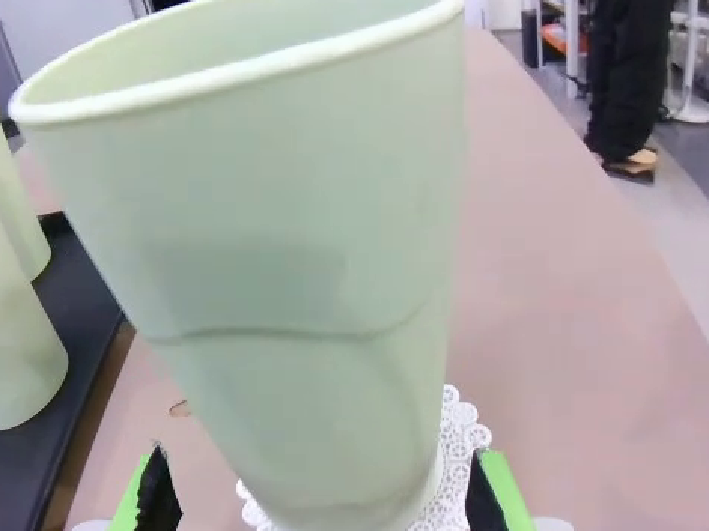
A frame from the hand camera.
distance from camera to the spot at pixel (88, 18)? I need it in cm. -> Maybe 338 cm.
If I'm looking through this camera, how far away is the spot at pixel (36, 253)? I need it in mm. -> The depth is 330 mm.
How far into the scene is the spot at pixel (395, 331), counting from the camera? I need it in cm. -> 10 cm from the camera.
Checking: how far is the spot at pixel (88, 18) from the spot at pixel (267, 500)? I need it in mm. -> Roughly 4196 mm.
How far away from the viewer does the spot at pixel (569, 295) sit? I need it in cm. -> It's roughly 25 cm from the lens.
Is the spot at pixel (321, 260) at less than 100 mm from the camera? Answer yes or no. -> Yes.
